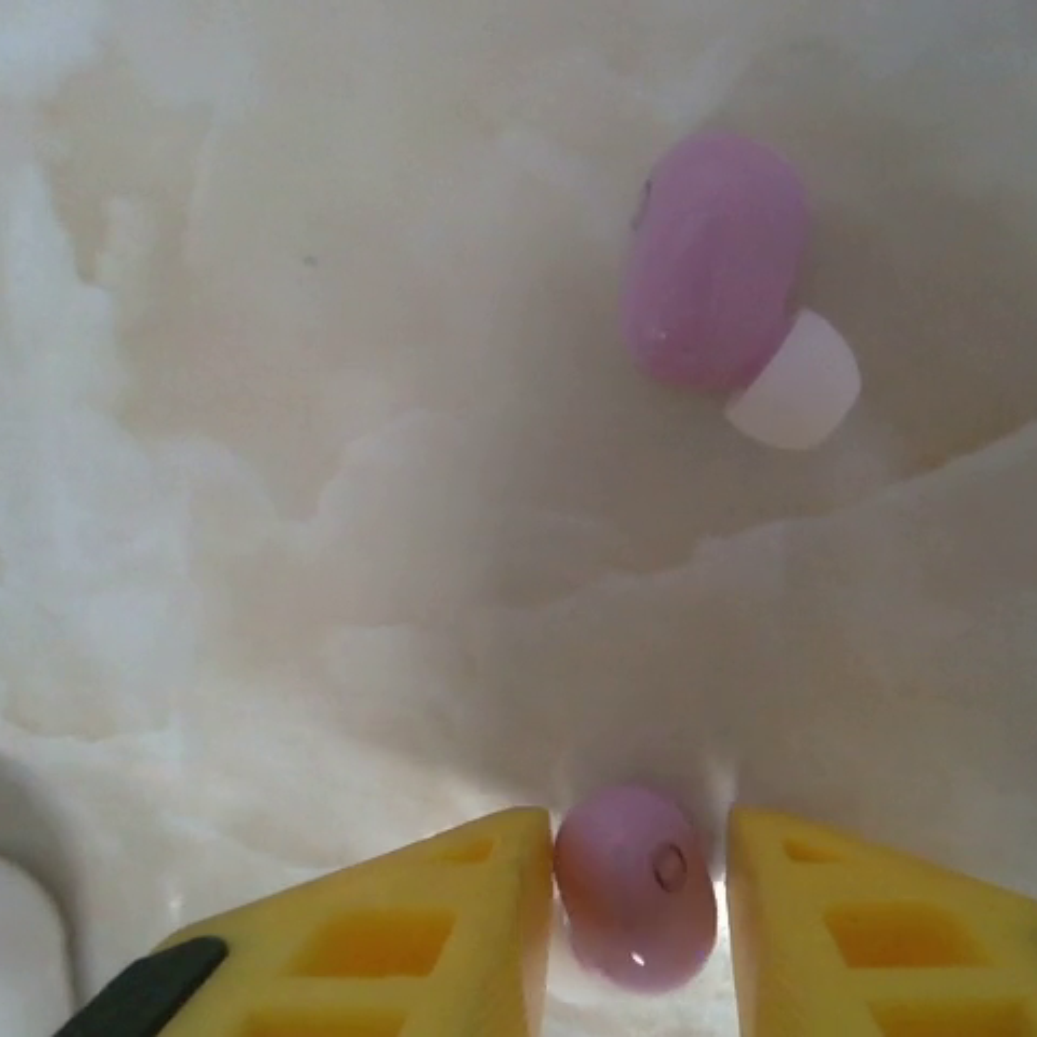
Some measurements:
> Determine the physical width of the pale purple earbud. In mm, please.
16 mm or so.
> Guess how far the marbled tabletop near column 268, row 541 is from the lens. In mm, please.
Somewhere near 101 mm.
